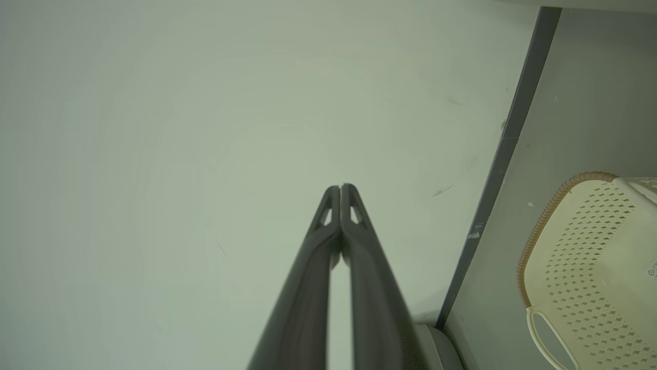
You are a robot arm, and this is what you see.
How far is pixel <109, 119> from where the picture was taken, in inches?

Approximately 16.8 inches

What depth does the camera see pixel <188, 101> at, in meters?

Approximately 0.439 meters

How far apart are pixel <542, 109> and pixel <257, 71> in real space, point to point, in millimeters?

Approximately 550 millimeters

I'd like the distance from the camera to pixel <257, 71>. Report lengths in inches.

Approximately 17.4 inches

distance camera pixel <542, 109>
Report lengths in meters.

Approximately 0.489 meters

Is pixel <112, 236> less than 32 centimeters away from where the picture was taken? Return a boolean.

False

